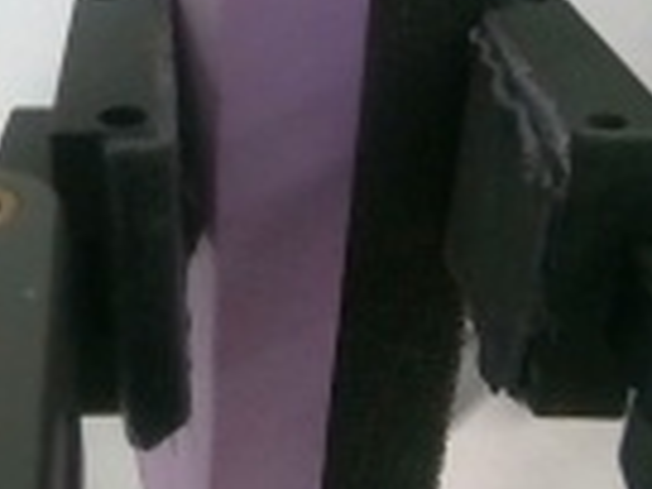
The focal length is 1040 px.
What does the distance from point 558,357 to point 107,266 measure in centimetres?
3.9

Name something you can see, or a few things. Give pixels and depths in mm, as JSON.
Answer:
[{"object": "eraser", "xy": [309, 227], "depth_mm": 106}]

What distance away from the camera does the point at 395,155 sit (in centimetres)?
10.3

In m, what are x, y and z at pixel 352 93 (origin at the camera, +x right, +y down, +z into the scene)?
(0.002, -0.015, 0.099)

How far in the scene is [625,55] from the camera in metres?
0.320

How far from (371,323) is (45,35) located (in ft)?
0.414

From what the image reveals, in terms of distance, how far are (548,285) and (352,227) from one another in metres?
0.025

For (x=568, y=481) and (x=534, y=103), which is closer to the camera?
(x=534, y=103)

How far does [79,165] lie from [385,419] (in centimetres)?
5.2

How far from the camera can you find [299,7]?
3.67 inches

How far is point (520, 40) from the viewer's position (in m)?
0.094

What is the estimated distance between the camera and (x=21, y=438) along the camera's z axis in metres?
0.057

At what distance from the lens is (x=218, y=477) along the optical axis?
0.121m

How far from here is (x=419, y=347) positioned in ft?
0.374

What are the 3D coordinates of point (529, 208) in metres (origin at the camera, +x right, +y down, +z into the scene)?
(0.017, -0.003, 0.089)

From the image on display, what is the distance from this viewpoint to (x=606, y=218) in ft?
0.281
